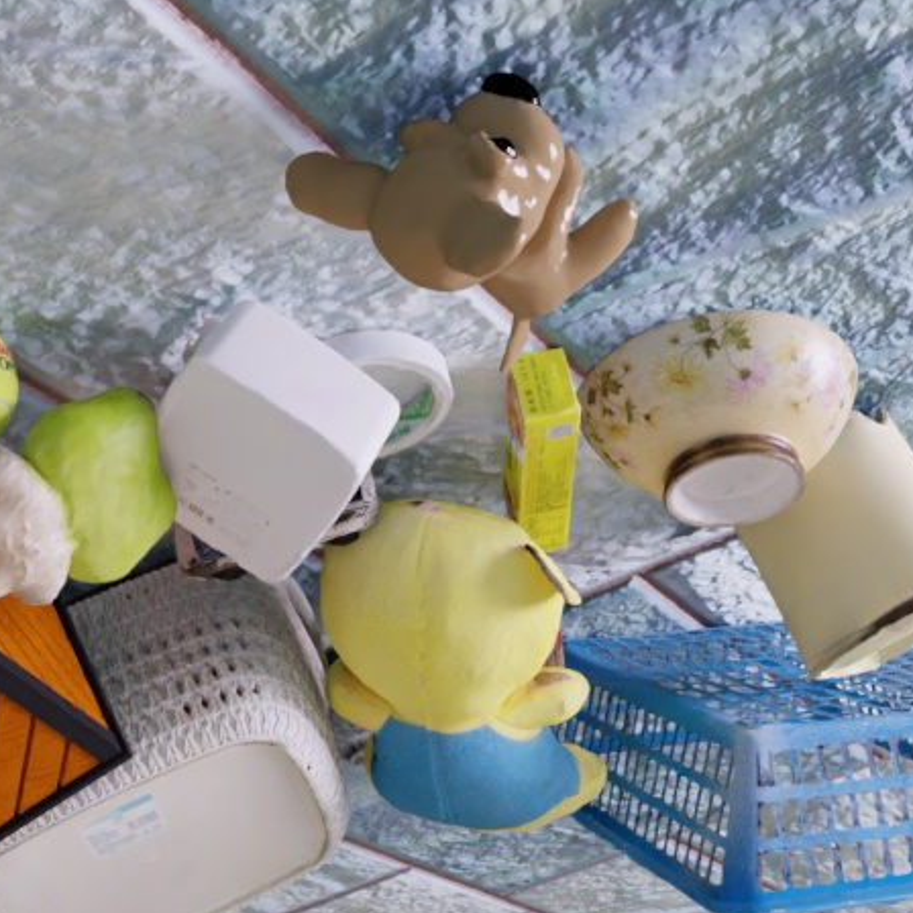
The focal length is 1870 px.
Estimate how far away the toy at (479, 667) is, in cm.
100.3
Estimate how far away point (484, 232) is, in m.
0.70
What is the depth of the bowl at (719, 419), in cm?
95.5
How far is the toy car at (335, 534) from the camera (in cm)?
96.3
